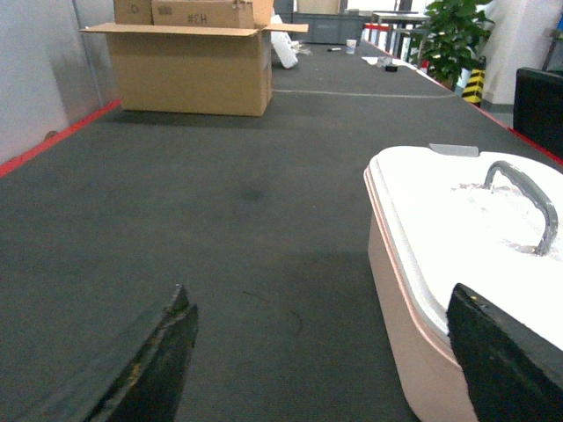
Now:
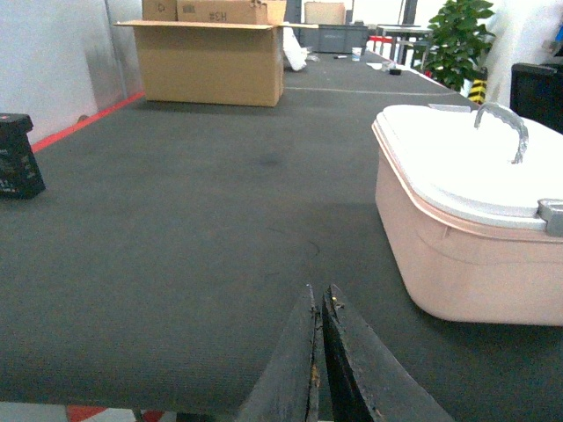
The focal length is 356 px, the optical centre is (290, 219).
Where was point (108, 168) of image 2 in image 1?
[70, 205]
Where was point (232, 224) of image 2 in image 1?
[204, 287]
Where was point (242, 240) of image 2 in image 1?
[213, 311]
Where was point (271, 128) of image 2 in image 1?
[256, 146]
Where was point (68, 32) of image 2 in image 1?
[27, 41]
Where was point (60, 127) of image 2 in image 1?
[23, 148]
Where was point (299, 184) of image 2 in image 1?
[283, 224]
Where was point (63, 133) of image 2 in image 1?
[27, 155]
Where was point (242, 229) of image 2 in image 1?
[214, 295]
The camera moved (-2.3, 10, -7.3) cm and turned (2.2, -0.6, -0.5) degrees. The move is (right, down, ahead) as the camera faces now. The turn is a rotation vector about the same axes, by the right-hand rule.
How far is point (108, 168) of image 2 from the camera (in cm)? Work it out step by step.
Match in image 1: (70, 205)
Lens distortion: small
Without the rotation = (70, 205) rotated by (-2.2, 0.6, 0.5) degrees = (75, 217)
Parallax in y = 217 − 168 = 49 px
Pixels from centre = 217 − 219 = -2 px
Depth = (focal length × move down − pixels from centre × move ahead) ÷ parallax = (356 × 10 − (-2) × (-7.3)) ÷ 49 = (3560 − 14.6) ÷ 49 = 3545.4 ÷ 49 = 72.4 cm
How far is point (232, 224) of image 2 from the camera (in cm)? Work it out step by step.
Match in image 1: (204, 287)
Lens distortion: small
Without the rotation = (204, 287) rotated by (-2.2, 0.6, 0.5) degrees = (207, 300)
Parallax in y = 300 − 224 = 76 px
Pixels from centre = 300 − 219 = 81 px
Depth = (focal length × move down − pixels from centre × move ahead) ÷ parallax = (356 × 10 − 81 × (-7.3)) ÷ 76 = (3560 − (-591.3)) ÷ 76 = 4151.3 ÷ 76 = 54.6 cm
